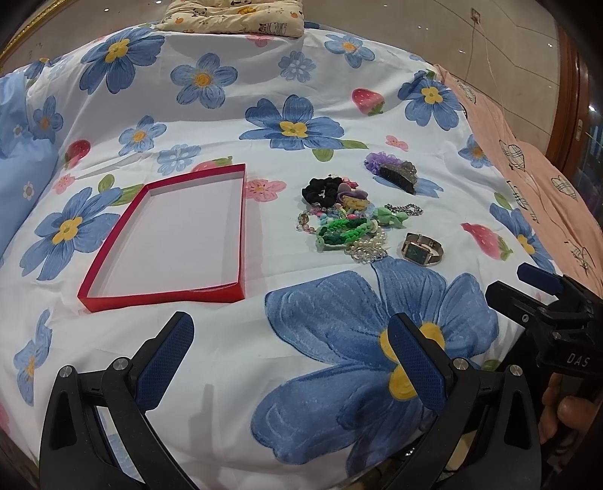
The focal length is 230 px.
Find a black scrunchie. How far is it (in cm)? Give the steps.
Position in the image: (312, 193)
Opposite edges: (301, 192), (337, 192)
Size in the image = 337 − 301 = 36 px
Real size ≈ 5.5 cm
Depth = focal length × real size ÷ size in the image = 230 × 5.5 ÷ 36 = 35.1 cm
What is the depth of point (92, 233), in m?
0.299
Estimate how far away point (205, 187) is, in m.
0.405
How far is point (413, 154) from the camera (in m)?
0.573
